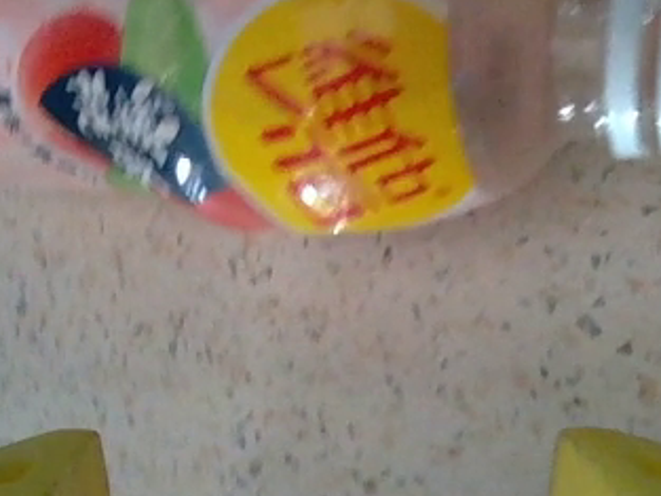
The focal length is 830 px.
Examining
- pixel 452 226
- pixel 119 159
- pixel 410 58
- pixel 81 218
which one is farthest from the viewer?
pixel 81 218

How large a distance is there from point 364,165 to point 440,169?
1.1cm

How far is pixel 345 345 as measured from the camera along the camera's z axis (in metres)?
0.187

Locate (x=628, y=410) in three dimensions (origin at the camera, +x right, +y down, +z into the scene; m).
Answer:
(0.056, 0.030, 0.160)

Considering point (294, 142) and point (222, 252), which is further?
point (222, 252)

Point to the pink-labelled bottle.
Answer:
[210,55]

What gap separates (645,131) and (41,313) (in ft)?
0.564

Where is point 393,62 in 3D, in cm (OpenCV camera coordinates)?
(0.9, -2.6, 11.5)

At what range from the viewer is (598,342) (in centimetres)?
16.3

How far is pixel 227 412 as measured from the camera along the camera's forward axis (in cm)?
20.1

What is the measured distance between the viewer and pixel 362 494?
18.4 centimetres

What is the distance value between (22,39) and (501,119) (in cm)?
9.7

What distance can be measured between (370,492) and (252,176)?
85 mm

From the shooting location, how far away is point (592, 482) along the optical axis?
0.277 ft

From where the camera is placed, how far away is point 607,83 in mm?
114

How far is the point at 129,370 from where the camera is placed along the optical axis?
0.705ft

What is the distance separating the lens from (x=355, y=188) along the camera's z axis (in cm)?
12.6
